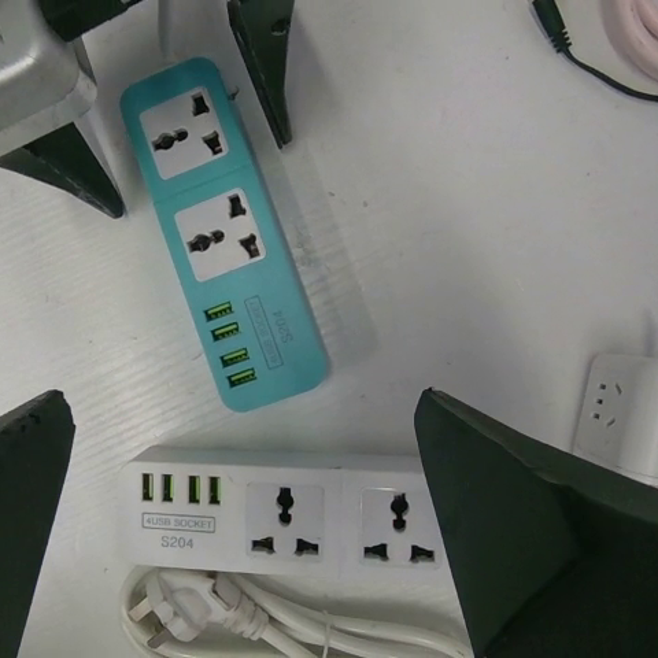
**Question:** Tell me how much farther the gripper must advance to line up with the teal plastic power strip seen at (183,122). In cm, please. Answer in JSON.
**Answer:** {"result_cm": 16.0}

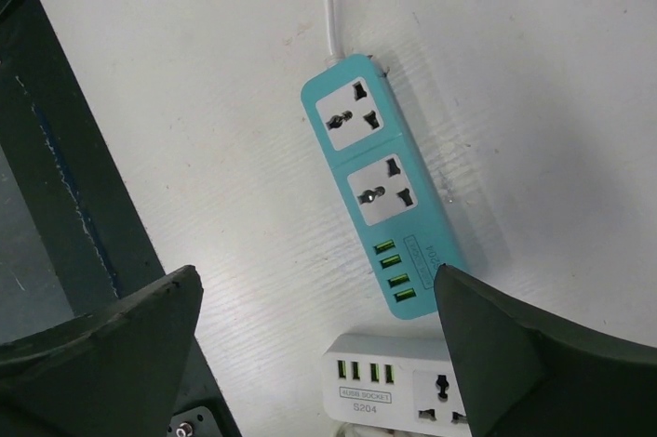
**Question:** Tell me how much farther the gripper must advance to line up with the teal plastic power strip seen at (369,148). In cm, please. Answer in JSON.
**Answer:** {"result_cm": 10.4}

